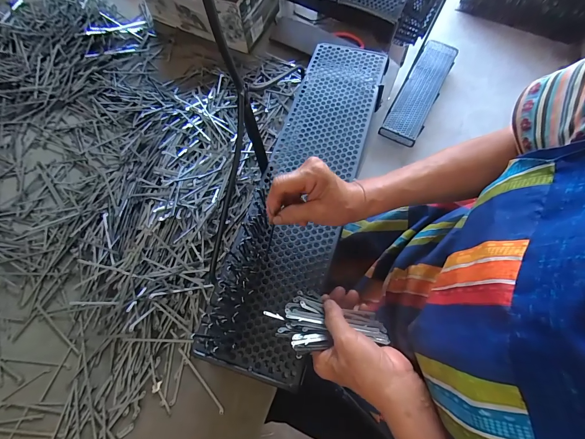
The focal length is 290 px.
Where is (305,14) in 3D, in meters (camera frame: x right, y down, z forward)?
(0.032, -0.517, 0.739)

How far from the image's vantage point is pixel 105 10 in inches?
28.49

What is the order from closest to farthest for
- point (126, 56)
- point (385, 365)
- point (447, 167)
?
1. point (385, 365)
2. point (447, 167)
3. point (126, 56)

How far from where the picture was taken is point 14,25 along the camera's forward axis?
0.667 meters

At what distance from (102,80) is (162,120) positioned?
191 mm

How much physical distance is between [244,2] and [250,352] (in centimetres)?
65.4

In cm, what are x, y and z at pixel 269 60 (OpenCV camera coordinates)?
(-5.3, -36.9, 68.0)

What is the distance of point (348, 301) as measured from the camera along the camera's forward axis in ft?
1.173

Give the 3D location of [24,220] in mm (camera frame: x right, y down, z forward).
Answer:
(-469, 2, 513)

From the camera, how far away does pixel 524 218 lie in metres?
0.217

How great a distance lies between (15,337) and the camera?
1.447 ft

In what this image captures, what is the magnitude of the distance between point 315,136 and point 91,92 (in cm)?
50.6

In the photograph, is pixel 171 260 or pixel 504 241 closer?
pixel 504 241

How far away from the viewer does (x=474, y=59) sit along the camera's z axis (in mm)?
1393

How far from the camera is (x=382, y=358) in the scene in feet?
0.938

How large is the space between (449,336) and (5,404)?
0.578 meters

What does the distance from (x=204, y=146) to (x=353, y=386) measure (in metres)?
0.473

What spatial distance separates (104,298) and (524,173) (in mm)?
559

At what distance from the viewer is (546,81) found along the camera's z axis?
0.963 feet

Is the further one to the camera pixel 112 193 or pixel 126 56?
pixel 126 56

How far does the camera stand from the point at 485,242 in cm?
23.6

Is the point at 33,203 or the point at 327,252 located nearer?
the point at 327,252

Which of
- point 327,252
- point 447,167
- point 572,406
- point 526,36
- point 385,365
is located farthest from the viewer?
point 526,36
